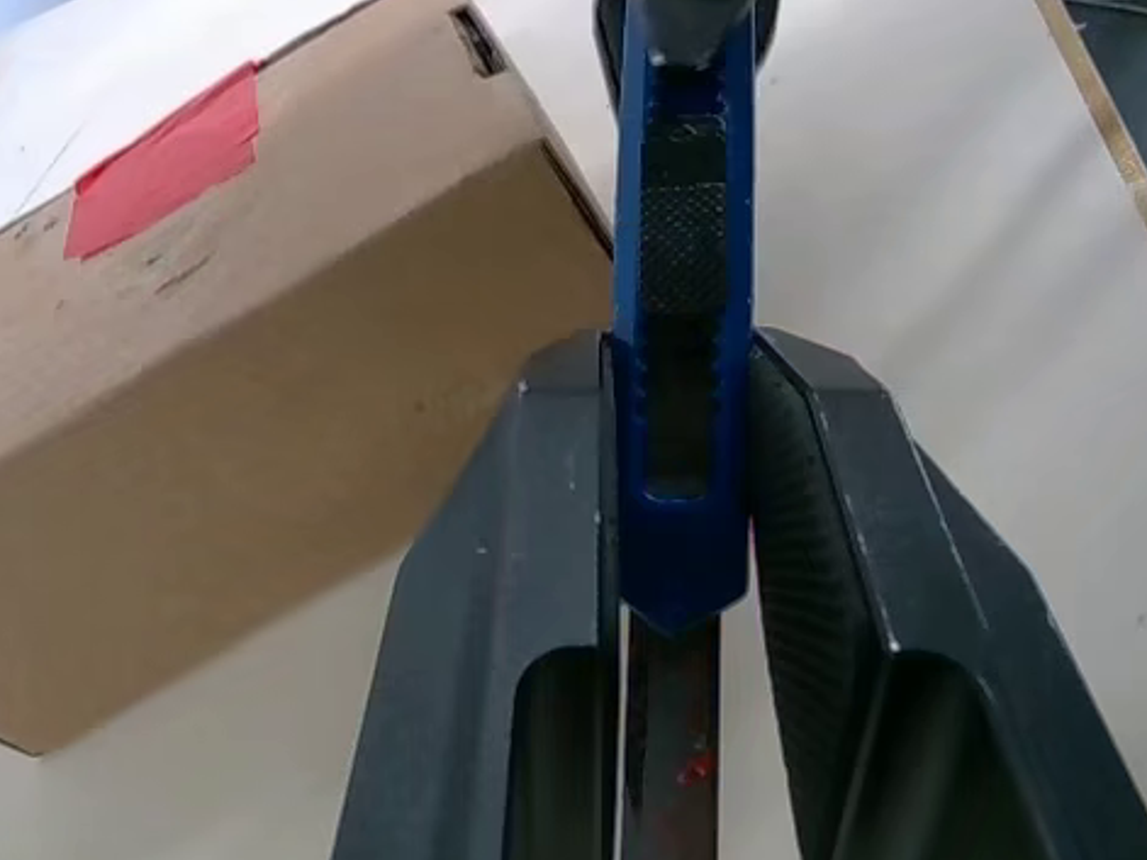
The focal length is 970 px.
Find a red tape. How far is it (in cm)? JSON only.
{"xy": [200, 147], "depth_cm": 21.4}
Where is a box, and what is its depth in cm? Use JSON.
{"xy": [200, 386], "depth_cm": 15.9}
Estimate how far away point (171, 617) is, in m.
0.19
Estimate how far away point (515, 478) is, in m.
0.07
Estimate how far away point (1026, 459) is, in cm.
16.0
